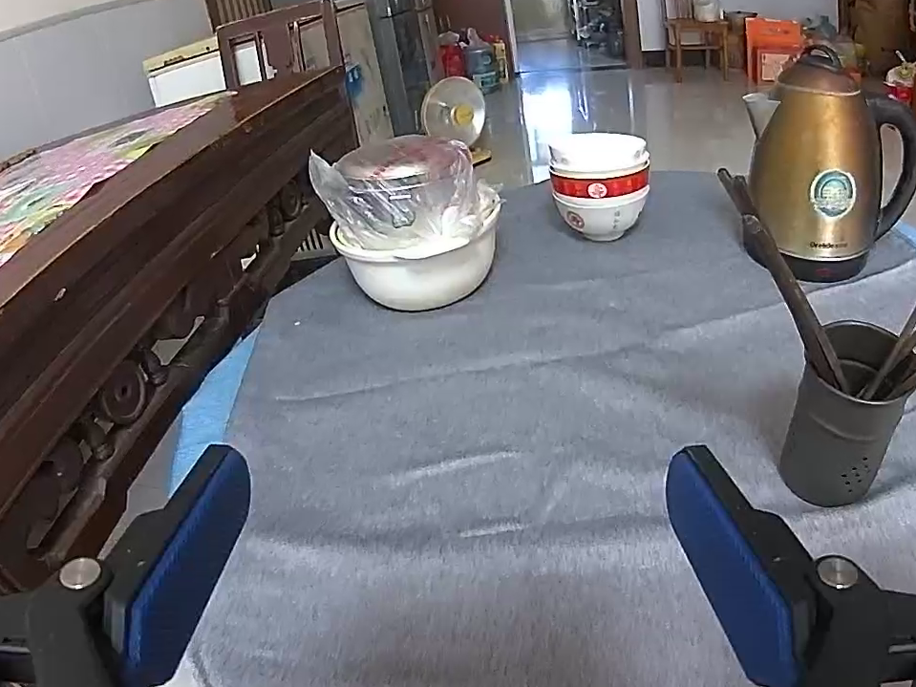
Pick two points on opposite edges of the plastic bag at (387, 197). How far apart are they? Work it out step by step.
Actual span ~ 14.9 cm
Opposite edges: (327, 208), (479, 181)
Span in pixels = sqrt((479 - 327)**2 + (208 - 181)**2) = 154 px
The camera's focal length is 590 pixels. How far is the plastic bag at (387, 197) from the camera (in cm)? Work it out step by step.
Distance = focal length * actual span / span in pixels = 590 * 14.9 / 154 = 57.1 cm
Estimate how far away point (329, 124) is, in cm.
93.3
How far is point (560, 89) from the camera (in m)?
3.934
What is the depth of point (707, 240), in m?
0.633
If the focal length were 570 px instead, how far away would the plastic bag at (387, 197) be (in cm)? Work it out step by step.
Distance = focal length * actual span / span in pixels = 570 * 14.9 / 154 = 55.1 cm
